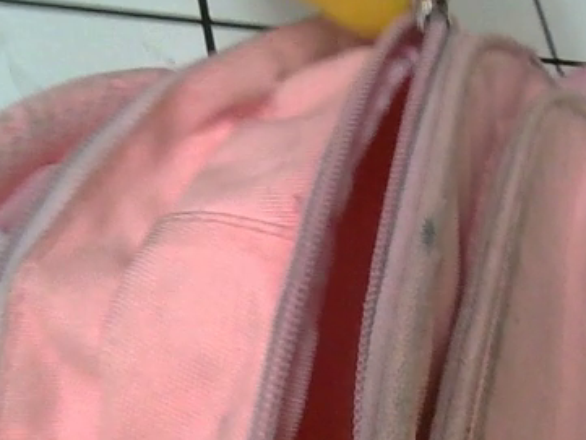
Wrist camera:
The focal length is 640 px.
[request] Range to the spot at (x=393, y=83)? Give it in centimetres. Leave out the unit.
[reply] 15.0
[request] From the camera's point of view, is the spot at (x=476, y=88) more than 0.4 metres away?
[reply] Nope.
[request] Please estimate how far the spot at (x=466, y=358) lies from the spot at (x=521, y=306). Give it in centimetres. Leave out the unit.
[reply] 2.7
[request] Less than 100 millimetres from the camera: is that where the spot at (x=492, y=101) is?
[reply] Nope.
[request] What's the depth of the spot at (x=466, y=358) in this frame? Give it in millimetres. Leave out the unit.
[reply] 120
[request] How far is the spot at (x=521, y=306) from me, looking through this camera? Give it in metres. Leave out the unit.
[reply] 0.139
